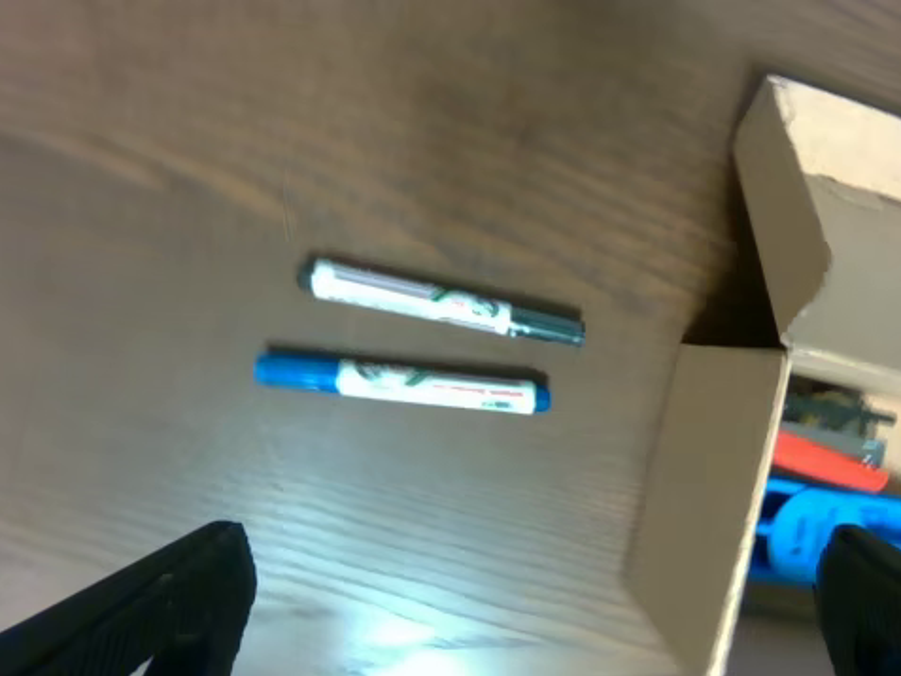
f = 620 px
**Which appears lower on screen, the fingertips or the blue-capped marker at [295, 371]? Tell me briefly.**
The fingertips are lower in the shot.

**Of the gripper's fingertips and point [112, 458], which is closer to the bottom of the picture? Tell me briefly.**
The gripper's fingertips are nearer the bottom of the picture than point [112, 458].

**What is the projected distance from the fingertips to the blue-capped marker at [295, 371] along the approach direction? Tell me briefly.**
Roughly 0.177 m ahead of the tips.

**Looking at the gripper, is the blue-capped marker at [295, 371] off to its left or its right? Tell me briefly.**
Looks like left.

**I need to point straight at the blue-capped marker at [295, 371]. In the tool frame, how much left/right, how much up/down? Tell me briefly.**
Move 0.107 m to the left and 0.065 m down.

